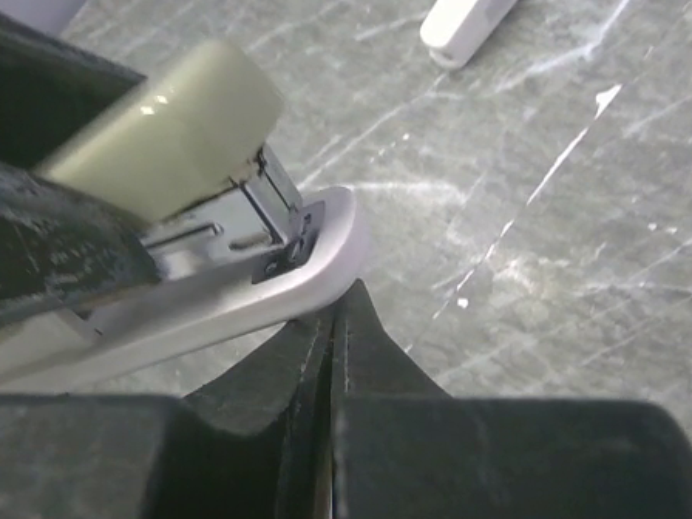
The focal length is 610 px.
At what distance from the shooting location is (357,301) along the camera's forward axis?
12.6 centimetres

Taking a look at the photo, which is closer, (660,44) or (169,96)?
(169,96)

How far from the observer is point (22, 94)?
0.12 metres

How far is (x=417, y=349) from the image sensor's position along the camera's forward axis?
39.1cm

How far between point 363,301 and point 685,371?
27.7 centimetres

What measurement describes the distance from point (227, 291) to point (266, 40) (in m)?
0.44

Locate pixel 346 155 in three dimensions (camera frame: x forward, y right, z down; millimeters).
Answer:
(449, 1, -78)

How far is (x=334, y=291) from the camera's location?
0.374 feet

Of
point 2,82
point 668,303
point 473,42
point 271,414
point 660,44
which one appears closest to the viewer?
point 271,414

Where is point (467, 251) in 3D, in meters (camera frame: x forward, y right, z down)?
(0.394, 0.079, -0.006)

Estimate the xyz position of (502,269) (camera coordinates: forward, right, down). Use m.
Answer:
(0.382, 0.099, 0.006)

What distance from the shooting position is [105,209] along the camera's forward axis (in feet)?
0.32

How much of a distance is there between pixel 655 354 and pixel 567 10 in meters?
0.24

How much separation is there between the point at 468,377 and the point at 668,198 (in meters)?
0.16

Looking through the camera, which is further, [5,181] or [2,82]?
[2,82]

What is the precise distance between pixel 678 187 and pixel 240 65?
0.34 metres

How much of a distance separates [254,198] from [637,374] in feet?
0.99

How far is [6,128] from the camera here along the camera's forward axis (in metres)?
0.12

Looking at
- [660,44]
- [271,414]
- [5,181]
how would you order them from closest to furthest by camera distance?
[271,414]
[5,181]
[660,44]

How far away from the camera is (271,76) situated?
49.7cm

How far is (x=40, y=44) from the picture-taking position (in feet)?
0.38

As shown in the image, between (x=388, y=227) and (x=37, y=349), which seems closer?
(x=37, y=349)

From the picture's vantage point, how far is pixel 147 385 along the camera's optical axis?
467 mm
